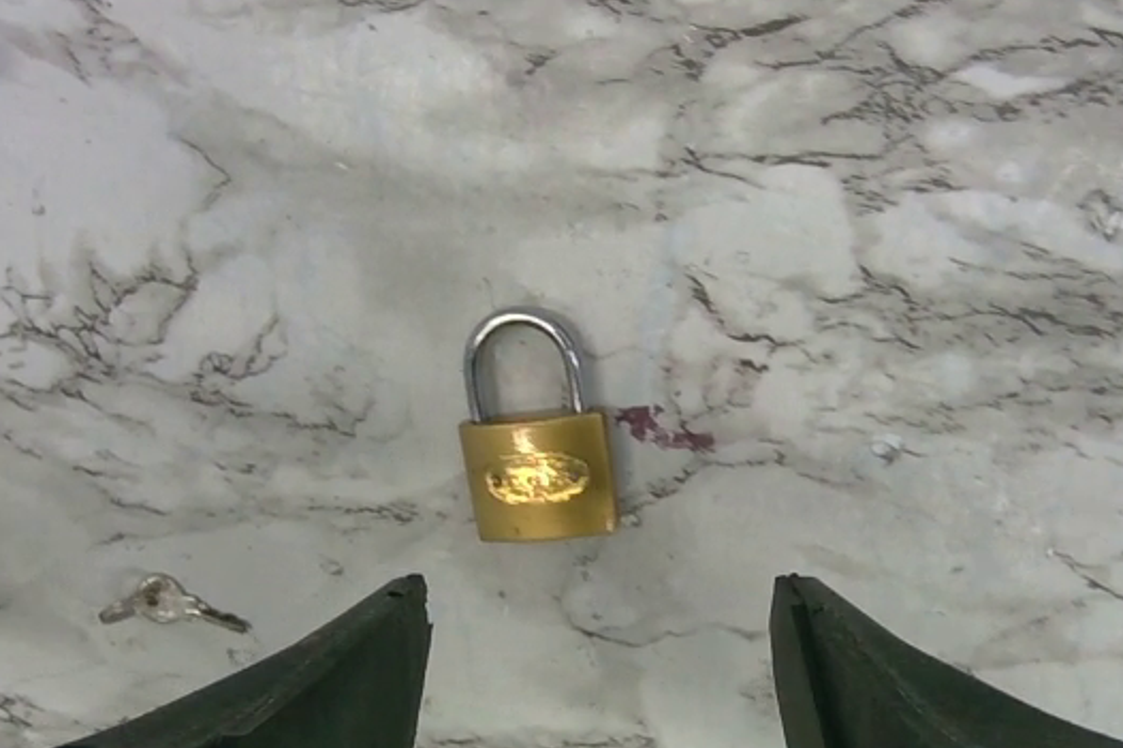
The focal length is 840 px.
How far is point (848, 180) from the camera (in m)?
0.19
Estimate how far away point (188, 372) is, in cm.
22.4
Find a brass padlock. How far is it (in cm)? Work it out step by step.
Position in the image: (541, 479)
Endpoints: (519, 309), (547, 540)
Size in the image = sqrt((547 - 519)^2 + (540 - 309)^2) = 233 px
Actual size: about 5.7 cm
Distance = focal length * actual size / size in the image = 840 * 5.7 / 233 = 20.5 cm
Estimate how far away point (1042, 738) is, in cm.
7.7
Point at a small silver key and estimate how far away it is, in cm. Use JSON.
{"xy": [163, 601], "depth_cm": 24.8}
